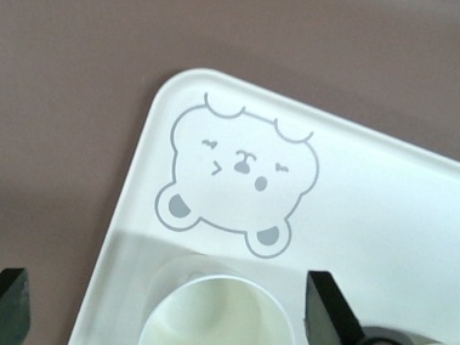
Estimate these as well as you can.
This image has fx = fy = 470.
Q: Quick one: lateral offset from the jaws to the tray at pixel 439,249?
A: 7.1 inches to the right
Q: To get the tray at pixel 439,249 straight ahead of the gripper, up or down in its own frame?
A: Down
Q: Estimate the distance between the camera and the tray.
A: 12.9 inches
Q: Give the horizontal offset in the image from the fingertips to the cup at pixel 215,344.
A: 0.8 inches to the right
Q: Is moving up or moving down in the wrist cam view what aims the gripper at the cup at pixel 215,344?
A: Down
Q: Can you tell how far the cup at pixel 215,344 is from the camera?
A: 11.1 inches
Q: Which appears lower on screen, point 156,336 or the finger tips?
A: Point 156,336
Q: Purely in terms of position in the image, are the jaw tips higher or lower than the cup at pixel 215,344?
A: Higher
